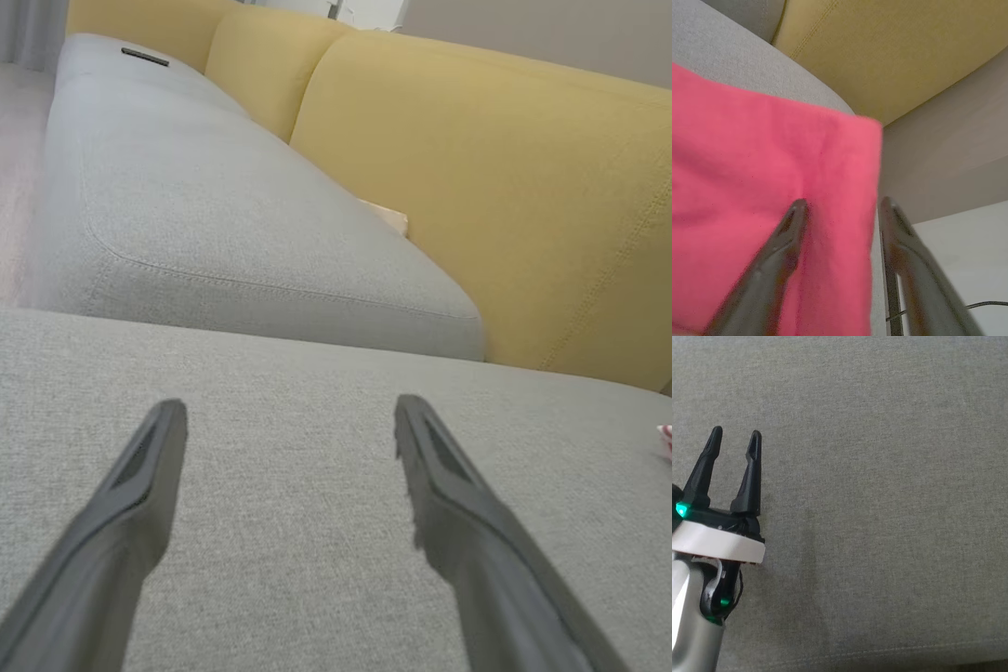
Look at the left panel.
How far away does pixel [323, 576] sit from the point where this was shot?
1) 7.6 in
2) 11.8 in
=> 1
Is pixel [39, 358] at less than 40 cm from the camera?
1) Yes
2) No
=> 1
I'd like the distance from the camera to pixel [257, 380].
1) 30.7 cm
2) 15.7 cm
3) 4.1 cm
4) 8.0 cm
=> 1
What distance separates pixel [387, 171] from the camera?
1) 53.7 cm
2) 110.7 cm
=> 2
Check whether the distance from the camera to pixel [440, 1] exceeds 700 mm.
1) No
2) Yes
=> 2
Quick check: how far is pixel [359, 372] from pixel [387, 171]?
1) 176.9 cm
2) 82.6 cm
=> 2
